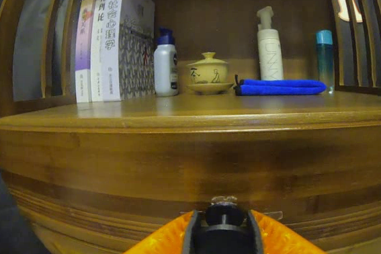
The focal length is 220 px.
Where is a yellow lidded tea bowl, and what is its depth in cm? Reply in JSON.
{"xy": [208, 72], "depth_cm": 36.0}
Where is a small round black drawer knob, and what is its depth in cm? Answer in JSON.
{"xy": [224, 240], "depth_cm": 11.1}
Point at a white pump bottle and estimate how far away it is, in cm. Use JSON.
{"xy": [269, 48], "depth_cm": 38.5}
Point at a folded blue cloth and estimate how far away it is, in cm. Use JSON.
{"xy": [281, 87], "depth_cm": 31.6}
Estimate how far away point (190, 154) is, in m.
0.141
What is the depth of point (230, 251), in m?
0.111
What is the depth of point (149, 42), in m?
0.427
